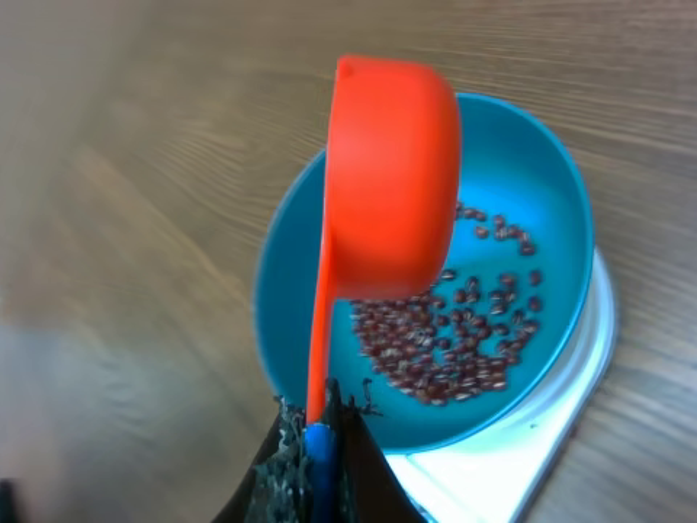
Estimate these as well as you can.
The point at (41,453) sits 53.3 cm from the camera.
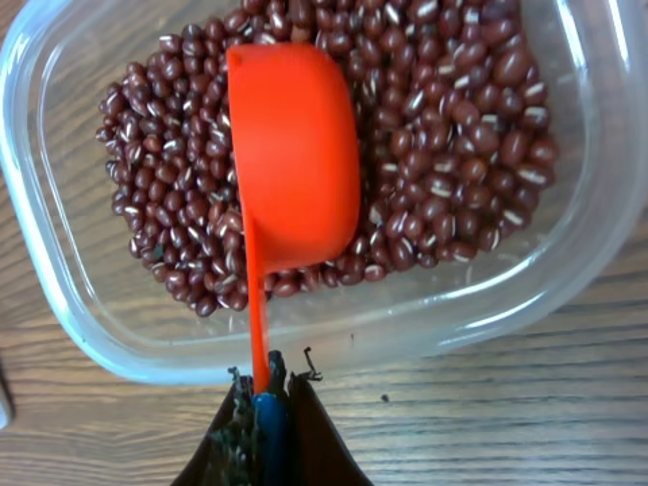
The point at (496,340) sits 16.0 cm from the camera.
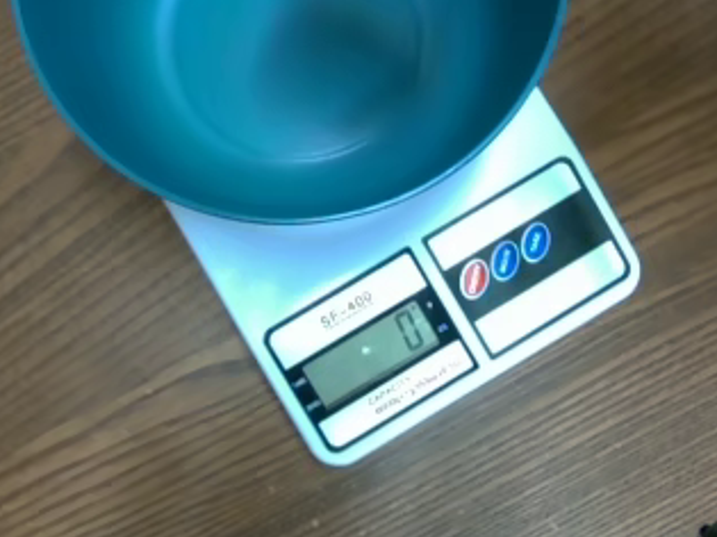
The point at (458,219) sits 29.5 cm from the camera.
